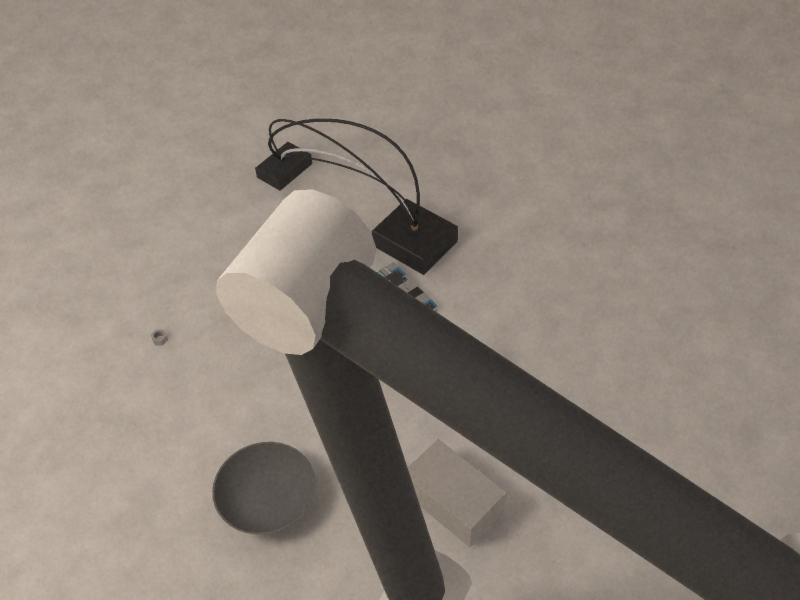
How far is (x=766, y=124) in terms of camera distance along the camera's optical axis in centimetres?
209.3

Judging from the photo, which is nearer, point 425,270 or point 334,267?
point 334,267

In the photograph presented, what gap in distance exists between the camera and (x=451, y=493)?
149.7cm

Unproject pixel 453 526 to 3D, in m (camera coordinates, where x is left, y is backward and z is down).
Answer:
(-0.081, -1.503, 0.344)

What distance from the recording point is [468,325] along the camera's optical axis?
1776mm

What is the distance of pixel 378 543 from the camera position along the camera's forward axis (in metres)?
1.085

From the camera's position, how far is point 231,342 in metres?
1.765

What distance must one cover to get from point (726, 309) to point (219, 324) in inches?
36.05

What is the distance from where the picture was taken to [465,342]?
798 millimetres

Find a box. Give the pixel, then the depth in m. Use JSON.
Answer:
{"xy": [456, 492], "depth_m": 1.498}

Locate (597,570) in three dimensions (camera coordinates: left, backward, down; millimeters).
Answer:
(-295, -1480, 404)

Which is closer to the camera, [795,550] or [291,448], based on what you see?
[795,550]

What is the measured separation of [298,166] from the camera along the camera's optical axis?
2011 mm

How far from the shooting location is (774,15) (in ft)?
7.650

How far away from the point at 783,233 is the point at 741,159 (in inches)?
8.27

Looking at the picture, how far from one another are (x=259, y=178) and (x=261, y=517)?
76.0 centimetres

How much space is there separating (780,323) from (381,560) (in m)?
0.984

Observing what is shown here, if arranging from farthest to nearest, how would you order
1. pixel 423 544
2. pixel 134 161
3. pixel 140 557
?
pixel 134 161
pixel 140 557
pixel 423 544
